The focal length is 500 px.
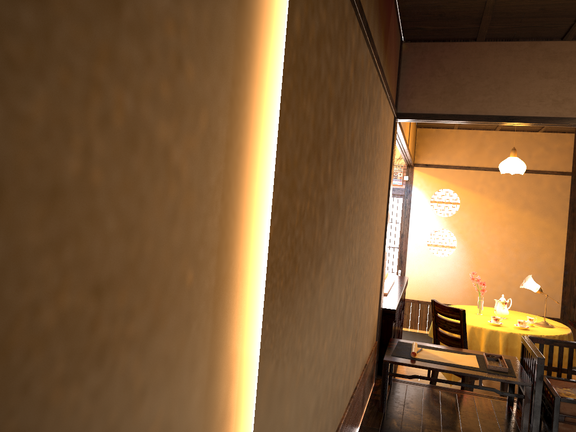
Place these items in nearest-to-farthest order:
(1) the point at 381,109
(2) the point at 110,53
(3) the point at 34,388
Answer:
(3) the point at 34,388
(2) the point at 110,53
(1) the point at 381,109

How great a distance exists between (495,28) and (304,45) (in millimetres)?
2764

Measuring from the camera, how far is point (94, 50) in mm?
556

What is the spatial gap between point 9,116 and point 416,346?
11.2 feet

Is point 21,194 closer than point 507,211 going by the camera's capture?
Yes

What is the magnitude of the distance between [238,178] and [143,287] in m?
0.38

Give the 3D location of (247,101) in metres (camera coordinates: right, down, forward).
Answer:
(-0.09, -0.21, 1.04)

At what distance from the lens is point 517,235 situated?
7.14 metres

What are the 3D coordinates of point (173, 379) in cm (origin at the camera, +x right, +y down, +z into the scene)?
(-19, 29, 81)

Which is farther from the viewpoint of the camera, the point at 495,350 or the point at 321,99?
the point at 495,350

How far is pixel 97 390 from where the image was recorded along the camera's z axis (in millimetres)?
611

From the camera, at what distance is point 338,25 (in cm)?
156

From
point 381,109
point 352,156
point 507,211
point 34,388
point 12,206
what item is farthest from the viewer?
point 507,211

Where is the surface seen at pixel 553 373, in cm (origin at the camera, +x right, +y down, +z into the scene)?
(249, 162, 468)

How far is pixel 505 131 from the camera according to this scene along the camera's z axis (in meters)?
7.22

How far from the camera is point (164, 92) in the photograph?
711mm

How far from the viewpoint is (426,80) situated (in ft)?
12.4

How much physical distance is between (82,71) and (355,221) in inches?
70.6

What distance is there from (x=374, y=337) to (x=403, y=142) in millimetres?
2193

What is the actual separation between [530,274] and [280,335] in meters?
6.86

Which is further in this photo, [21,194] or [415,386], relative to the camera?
[415,386]

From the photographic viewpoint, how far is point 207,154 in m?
0.87

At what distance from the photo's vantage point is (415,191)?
7545 millimetres
